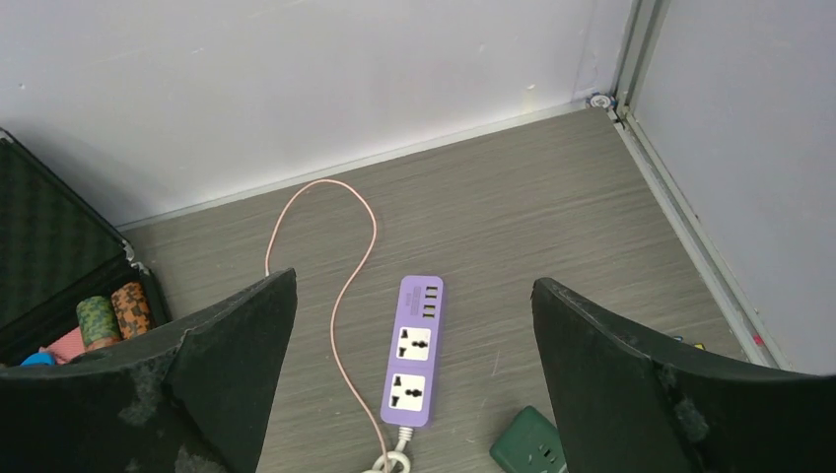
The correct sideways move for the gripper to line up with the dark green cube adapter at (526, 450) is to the right.
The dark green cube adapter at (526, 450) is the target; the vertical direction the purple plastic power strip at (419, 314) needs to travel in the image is down.
